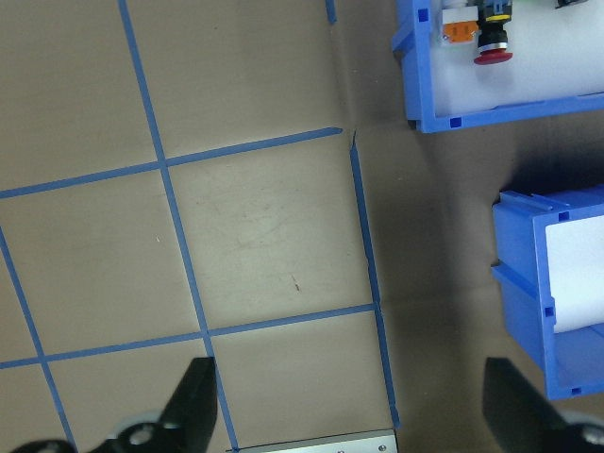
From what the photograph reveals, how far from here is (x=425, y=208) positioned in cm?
55.8

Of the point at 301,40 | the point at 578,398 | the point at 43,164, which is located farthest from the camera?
the point at 578,398

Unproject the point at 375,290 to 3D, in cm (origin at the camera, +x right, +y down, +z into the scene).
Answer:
(9.3, 8.5, 58.5)

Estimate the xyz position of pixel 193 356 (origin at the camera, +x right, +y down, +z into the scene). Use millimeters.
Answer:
(-158, 183, 618)

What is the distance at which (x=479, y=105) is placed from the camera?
50.4 cm

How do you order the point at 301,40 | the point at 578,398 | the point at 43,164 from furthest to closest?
the point at 578,398 > the point at 43,164 > the point at 301,40

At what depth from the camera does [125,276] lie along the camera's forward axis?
59.4cm

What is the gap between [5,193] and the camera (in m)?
0.574

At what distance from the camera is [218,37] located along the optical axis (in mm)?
521

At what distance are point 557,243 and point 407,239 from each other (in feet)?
0.605

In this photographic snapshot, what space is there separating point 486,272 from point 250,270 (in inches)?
12.26

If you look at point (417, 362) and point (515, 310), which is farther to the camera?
point (417, 362)

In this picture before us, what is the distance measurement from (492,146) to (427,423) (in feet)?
1.297

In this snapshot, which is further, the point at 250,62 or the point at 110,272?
the point at 110,272

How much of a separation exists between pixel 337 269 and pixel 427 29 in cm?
31.0

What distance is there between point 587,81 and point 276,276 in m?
0.439

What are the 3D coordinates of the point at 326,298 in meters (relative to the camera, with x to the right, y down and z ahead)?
(0.027, 0.097, 0.590)

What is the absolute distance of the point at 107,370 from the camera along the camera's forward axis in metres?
0.628

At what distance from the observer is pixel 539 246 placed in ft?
1.417

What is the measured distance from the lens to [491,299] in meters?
0.581

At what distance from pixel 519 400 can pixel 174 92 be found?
1.708 feet

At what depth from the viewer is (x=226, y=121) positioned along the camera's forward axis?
1.781 feet
